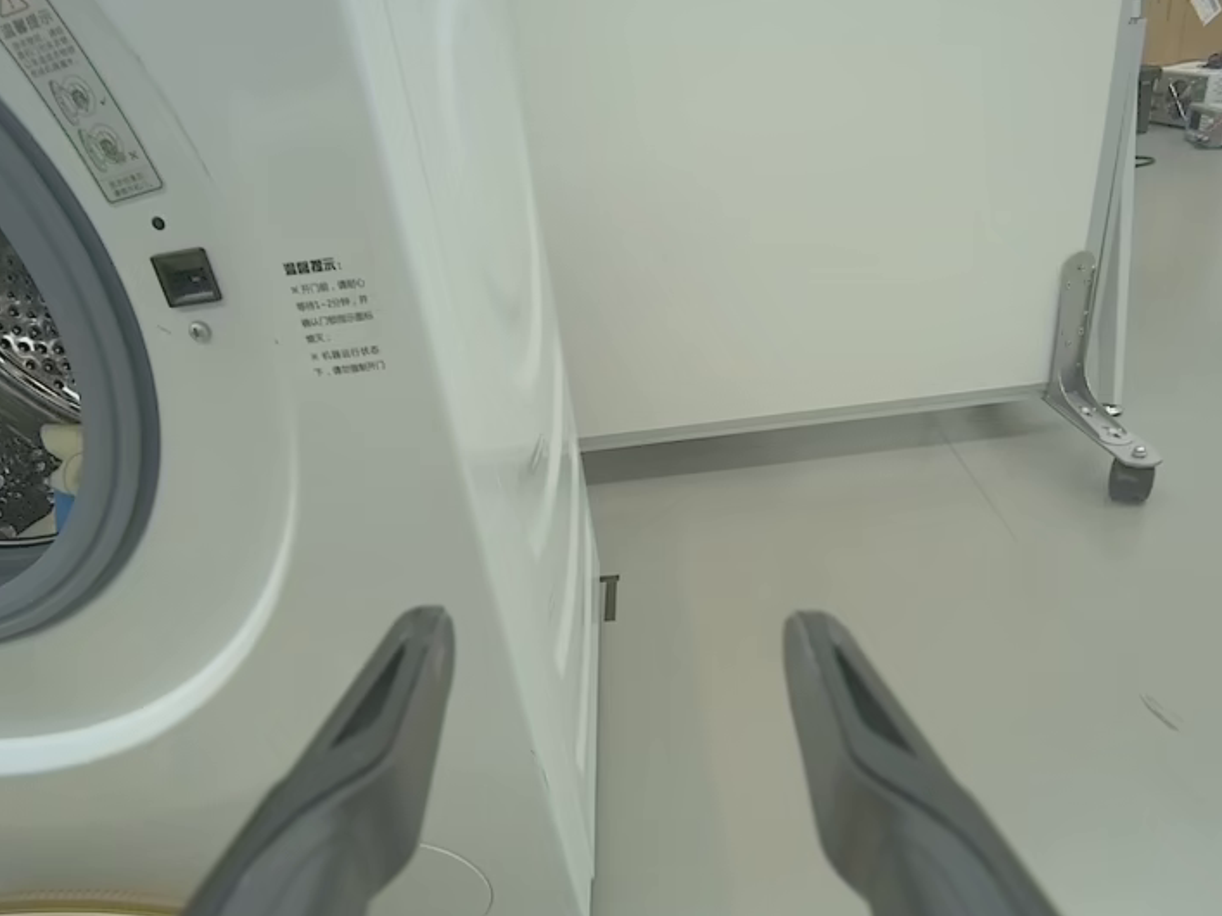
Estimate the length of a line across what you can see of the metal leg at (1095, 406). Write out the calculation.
Physical size ≈ 26.7 cm
Edge pixels: (1058, 289), (1126, 500)
Apparent size = √((1126 − 1058)² + (500 − 289)²) = 222 px
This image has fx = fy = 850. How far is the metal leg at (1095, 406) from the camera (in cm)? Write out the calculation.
Distance = focal length × physical size / apparent size = 850 × 26.7 / 222 = 102.2 cm
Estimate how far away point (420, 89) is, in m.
0.345
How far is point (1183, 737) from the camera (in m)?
0.665
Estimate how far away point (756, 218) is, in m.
0.943
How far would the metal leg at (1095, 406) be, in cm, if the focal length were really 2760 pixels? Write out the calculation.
Distance = focal length × physical size / apparent size = 2760 × 26.7 / 222 = 331.9 cm
